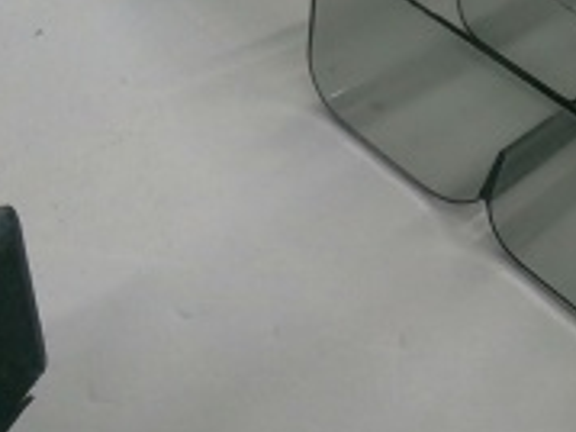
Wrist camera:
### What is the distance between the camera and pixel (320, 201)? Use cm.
About 16.8 cm from the camera.

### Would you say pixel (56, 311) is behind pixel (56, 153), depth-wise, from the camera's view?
no

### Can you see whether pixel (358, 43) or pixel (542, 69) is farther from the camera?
Pixel (542, 69) sits farther back.

